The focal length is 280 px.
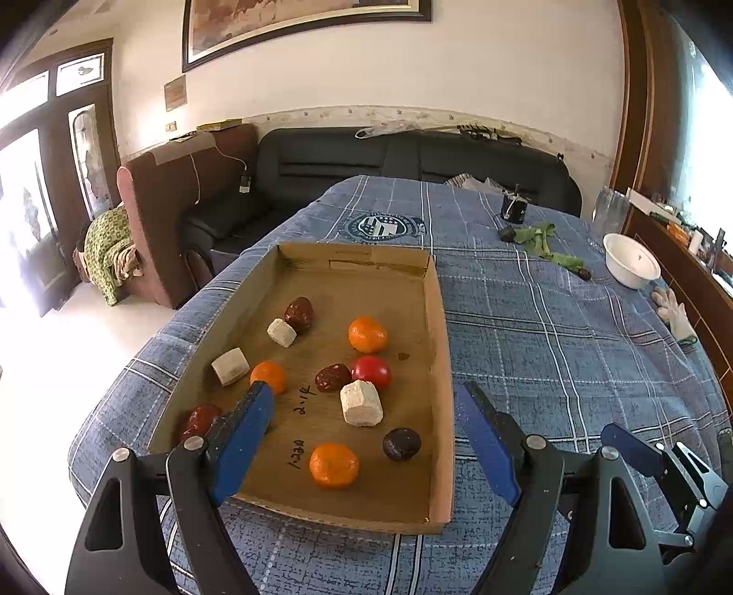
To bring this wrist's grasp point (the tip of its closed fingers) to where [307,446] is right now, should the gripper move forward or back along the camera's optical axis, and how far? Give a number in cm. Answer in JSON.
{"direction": "forward", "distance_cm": 5.8}

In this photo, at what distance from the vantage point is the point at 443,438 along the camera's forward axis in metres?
0.18

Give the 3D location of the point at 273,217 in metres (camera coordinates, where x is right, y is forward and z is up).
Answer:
(-0.497, 1.419, 0.495)

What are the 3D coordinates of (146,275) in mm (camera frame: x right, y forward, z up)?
(-1267, 1267, 189)

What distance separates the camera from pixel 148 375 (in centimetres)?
21.6

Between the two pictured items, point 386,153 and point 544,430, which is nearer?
point 544,430

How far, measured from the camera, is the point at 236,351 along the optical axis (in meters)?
0.23

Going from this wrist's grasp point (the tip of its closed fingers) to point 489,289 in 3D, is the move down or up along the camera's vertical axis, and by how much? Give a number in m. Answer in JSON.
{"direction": "up", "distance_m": 0.059}

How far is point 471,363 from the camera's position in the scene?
0.850 feet

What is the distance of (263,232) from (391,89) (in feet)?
3.56

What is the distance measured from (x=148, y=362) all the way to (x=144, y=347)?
0.03 m

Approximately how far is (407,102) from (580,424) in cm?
167.3

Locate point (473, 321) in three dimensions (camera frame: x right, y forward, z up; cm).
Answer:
(12.2, 30.3, -1.6)

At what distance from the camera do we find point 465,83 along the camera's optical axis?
1.11 m

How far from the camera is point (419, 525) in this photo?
0.384 ft

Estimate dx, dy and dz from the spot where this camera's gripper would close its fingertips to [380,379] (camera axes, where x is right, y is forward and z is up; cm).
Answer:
(1.3, 8.9, -2.2)

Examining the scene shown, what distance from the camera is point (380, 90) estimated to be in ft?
4.15

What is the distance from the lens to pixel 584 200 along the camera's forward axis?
1.21 metres

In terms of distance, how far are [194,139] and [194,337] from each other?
1.48 meters

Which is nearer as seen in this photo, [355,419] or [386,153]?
[355,419]

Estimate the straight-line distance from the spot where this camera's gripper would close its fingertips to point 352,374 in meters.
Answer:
0.09

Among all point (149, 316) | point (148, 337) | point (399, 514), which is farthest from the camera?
point (149, 316)

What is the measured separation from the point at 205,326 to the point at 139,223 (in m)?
1.27

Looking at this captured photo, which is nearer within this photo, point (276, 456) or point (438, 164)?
point (276, 456)

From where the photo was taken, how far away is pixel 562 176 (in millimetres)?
1060

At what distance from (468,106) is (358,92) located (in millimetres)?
641

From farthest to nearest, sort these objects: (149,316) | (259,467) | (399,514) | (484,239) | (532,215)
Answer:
(149,316)
(532,215)
(484,239)
(259,467)
(399,514)
